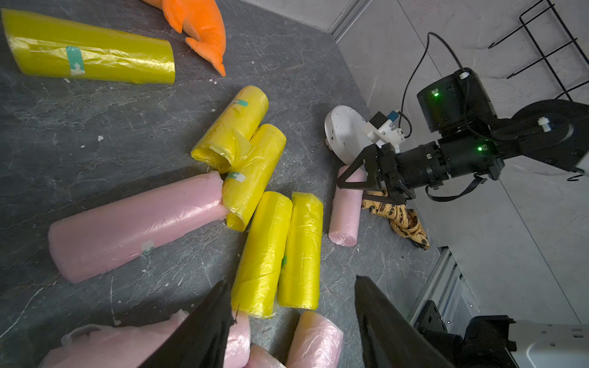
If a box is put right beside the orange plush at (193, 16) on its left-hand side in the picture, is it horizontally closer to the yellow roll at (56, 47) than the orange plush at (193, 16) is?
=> yes
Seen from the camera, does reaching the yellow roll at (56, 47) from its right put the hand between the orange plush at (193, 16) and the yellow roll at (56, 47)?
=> yes
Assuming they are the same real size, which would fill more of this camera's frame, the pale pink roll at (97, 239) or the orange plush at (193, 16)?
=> the pale pink roll
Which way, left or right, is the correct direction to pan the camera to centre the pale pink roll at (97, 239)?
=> left
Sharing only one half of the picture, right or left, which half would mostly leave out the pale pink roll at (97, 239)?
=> right
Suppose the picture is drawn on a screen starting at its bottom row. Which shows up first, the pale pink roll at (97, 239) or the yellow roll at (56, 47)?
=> the pale pink roll
